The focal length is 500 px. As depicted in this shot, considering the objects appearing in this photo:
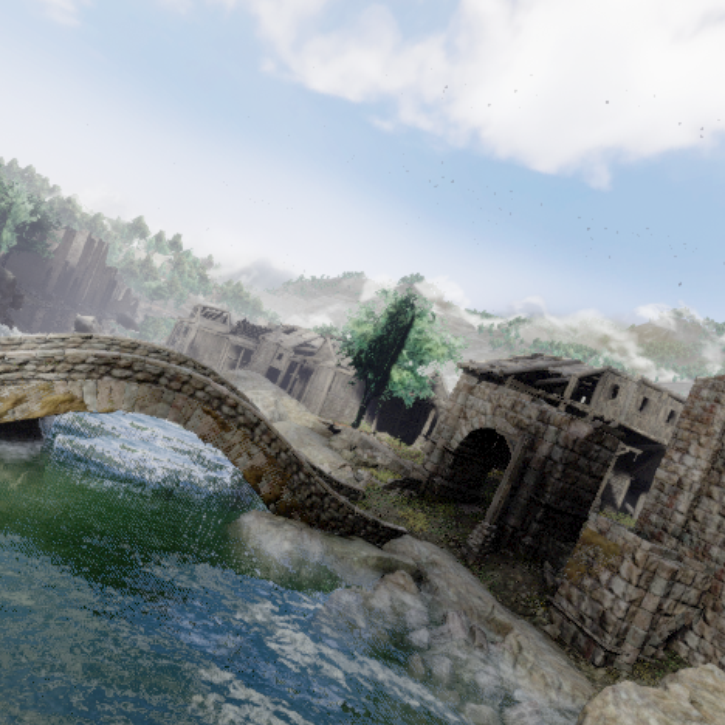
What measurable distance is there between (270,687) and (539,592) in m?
10.6

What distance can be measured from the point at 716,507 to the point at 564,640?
6014 millimetres

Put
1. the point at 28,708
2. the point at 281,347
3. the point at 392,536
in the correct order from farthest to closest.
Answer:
the point at 281,347
the point at 392,536
the point at 28,708

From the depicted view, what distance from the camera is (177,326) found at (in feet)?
249

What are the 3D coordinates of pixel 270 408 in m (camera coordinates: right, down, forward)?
(-6.82, 3.39, 35.39)

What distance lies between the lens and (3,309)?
44.6 m

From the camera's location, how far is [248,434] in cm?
1590

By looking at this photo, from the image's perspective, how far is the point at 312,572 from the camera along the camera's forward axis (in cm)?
1519

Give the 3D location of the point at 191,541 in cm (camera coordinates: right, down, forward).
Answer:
(-544, 567, 1515)

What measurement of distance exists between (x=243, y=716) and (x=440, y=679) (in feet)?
17.1

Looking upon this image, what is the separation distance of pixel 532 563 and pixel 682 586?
203 inches

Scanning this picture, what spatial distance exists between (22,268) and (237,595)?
73.8m

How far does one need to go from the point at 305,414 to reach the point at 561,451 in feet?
65.2

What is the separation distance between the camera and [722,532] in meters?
15.6

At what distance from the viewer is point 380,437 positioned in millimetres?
43674

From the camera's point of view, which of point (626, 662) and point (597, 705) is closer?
point (597, 705)

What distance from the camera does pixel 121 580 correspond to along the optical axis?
1182cm

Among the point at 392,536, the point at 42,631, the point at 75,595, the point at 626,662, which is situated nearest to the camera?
the point at 42,631

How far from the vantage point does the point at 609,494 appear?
3471 cm

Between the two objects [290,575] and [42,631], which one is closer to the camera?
[42,631]

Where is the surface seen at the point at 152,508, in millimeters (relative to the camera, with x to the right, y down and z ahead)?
(-7209, 5034, 16262)

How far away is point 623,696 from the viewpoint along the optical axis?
10880 mm
